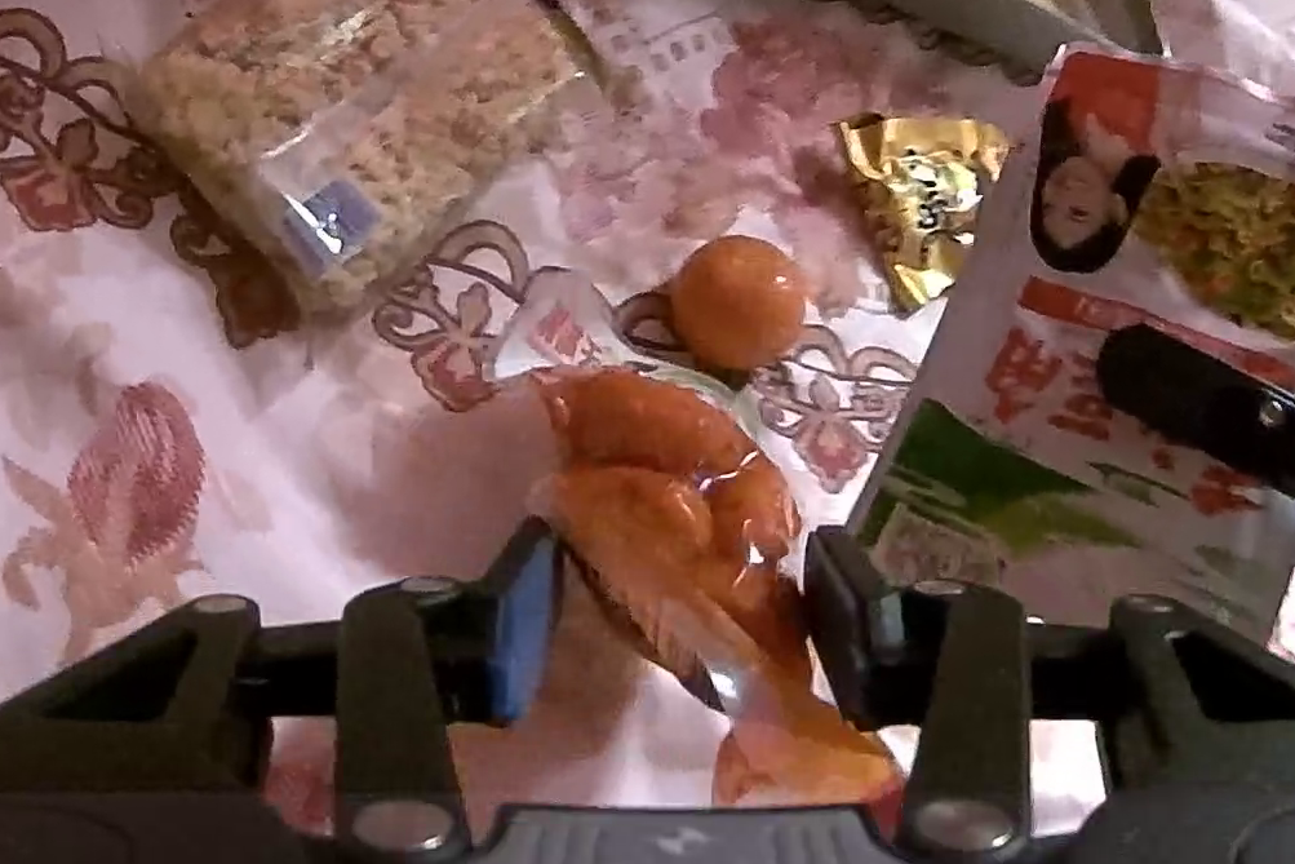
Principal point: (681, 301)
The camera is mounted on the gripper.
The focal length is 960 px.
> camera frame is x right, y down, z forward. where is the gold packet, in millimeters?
(75, -39, 297)
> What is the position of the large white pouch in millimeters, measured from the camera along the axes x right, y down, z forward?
(101, -1, 184)
